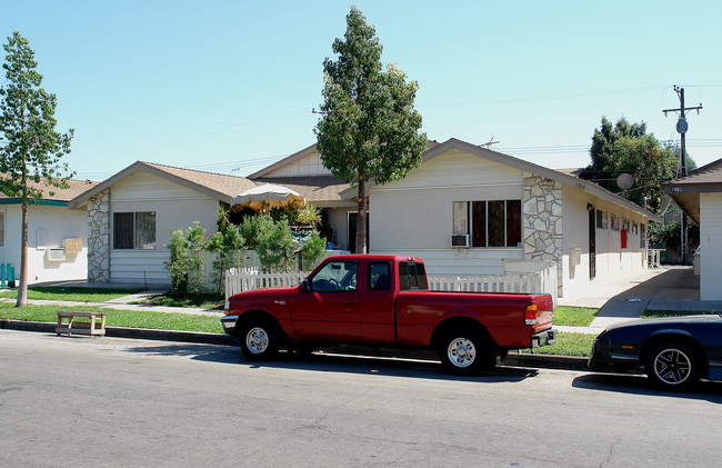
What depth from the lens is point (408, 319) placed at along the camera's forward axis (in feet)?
31.8

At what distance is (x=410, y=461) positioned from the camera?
17.6 feet

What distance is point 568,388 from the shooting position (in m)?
8.64

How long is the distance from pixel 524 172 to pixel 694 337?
32.7ft

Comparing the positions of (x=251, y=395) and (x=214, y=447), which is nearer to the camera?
(x=214, y=447)

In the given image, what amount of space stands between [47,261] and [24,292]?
335 inches

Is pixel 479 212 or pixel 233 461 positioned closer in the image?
pixel 233 461

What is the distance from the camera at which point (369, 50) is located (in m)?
14.3

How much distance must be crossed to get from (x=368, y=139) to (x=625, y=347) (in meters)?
7.53

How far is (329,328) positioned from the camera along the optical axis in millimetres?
10164

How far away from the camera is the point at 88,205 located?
23734 millimetres

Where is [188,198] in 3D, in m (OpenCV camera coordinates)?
(-5.85, -1.20, 22.17)

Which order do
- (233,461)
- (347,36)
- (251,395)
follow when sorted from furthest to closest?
1. (347,36)
2. (251,395)
3. (233,461)

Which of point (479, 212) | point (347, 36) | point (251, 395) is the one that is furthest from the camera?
point (479, 212)

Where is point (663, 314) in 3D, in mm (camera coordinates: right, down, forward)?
(6640, 1755, 14367)

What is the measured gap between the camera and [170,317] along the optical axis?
15492 millimetres

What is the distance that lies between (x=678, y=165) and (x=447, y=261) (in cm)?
3368

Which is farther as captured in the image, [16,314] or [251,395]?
[16,314]

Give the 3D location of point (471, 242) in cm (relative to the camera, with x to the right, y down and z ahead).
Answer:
(311, 25, 1844)

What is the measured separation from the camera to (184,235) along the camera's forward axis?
864 inches

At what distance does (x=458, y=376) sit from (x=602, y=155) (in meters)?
40.1

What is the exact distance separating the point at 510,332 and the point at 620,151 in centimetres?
3832

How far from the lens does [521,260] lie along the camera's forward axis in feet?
57.8
